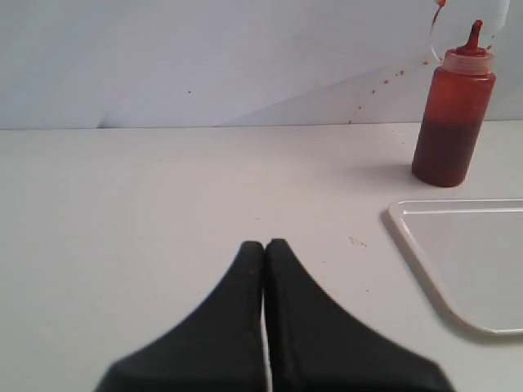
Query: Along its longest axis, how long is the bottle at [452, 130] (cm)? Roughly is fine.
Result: roughly 20 cm
